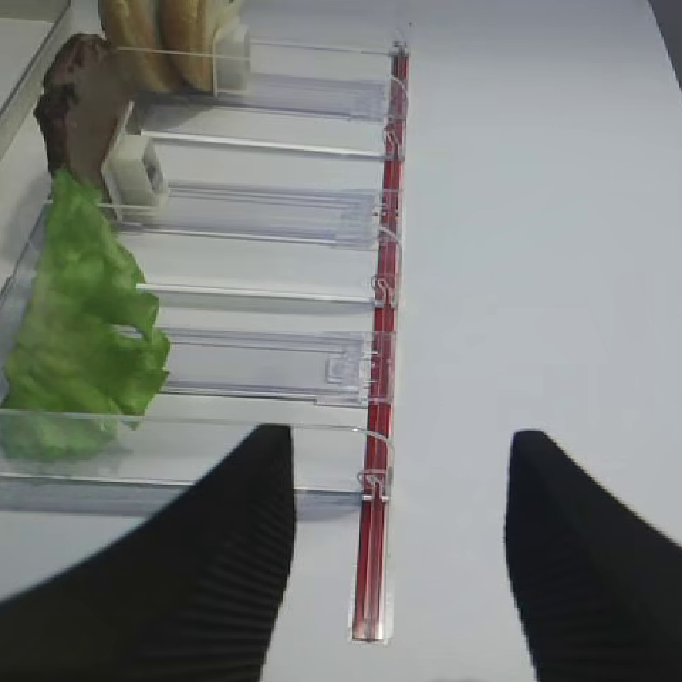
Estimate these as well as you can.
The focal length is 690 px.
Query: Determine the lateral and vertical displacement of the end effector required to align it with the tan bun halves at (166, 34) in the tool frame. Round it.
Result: 14 centimeters to the left; 7 centimeters up
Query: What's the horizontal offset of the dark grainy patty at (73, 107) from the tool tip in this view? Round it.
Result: 15 centimeters to the left
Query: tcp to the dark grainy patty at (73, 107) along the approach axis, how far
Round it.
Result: approximately 22 centimeters
